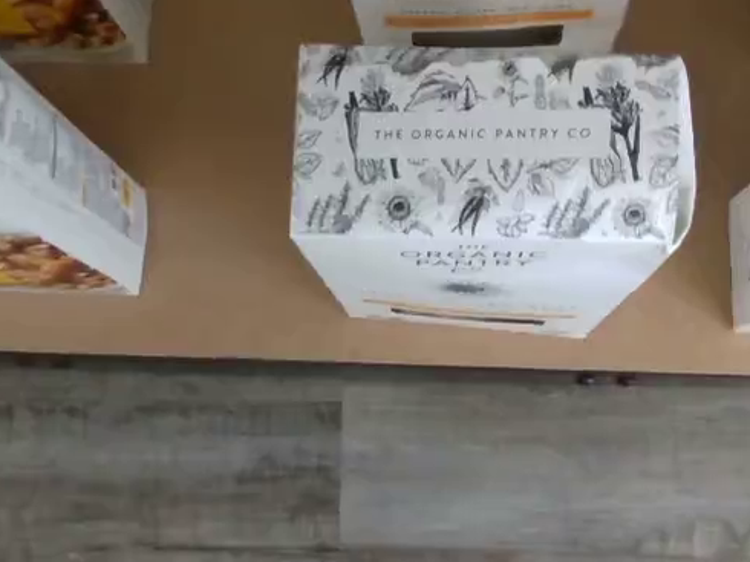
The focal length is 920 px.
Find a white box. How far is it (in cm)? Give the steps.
Position in the image: (525, 221)
Endpoints: (294, 185), (693, 199)
Apparent span = sqrt((693 - 294)^2 + (199 - 185)^2) = 399 px
True span: about 12.3 cm
Distance = focal length * true span / apparent span = 920 * 12.3 / 399 = 28.4 cm
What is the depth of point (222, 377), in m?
0.556
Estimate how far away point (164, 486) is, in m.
0.552
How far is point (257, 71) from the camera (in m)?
0.497
